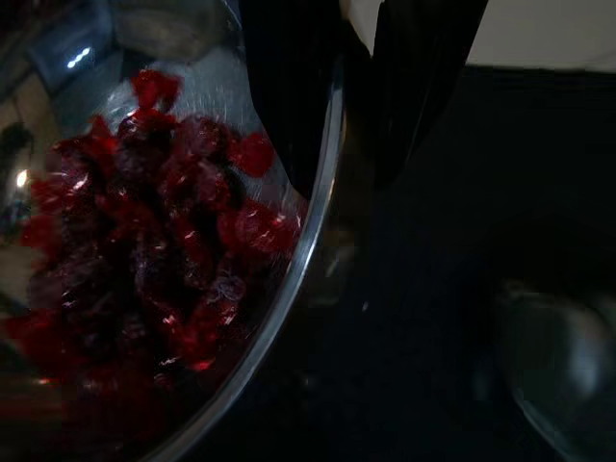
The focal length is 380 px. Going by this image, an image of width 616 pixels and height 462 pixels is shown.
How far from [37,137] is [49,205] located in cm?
3.8

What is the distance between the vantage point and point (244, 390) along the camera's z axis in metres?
0.070

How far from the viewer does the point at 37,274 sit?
0.160 meters

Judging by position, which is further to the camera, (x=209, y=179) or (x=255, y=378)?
(x=209, y=179)

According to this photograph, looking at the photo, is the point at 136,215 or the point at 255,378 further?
the point at 136,215

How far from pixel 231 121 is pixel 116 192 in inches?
2.13

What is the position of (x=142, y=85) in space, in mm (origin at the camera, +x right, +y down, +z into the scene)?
(-71, -65, 162)

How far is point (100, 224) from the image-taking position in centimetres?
14.8

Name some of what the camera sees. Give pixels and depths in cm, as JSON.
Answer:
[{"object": "metal bowl", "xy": [289, 289], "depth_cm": 6.9}]

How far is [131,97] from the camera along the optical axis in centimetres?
16.3

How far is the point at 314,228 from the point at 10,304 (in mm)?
160

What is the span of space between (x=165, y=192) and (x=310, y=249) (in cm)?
9.1

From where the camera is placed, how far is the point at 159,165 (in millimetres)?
146

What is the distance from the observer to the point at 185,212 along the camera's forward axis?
13.4cm

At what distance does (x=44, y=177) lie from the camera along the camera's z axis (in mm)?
173

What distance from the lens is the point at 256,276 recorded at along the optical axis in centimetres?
12.0

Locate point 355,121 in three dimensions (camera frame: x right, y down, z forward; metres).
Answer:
(0.009, -0.021, 0.069)
